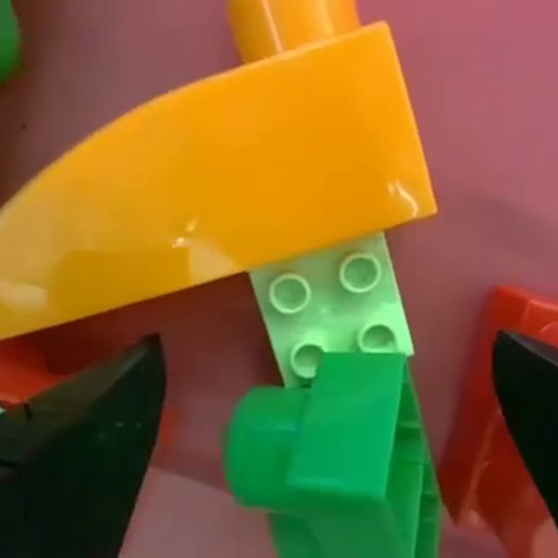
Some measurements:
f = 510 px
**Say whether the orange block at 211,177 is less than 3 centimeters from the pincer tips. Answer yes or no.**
no

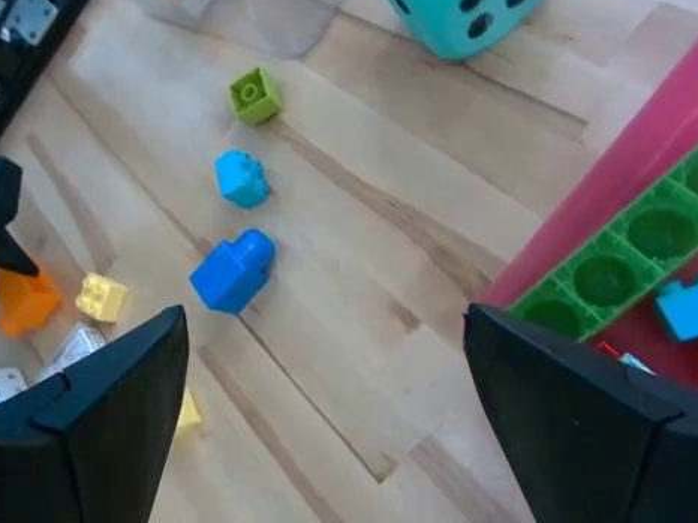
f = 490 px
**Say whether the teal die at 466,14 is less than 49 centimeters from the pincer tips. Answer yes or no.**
yes

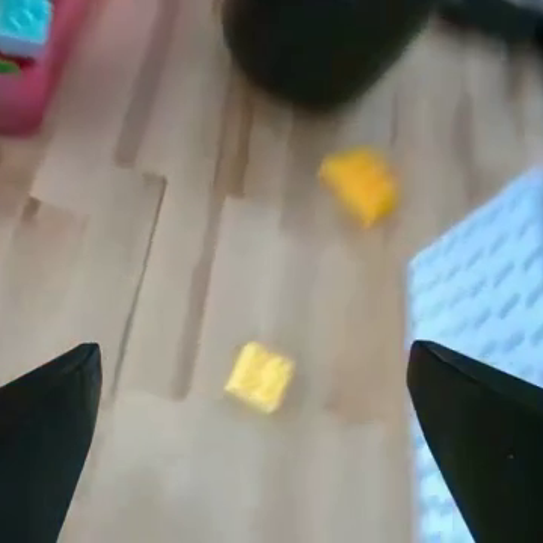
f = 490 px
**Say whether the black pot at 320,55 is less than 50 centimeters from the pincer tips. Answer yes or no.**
yes

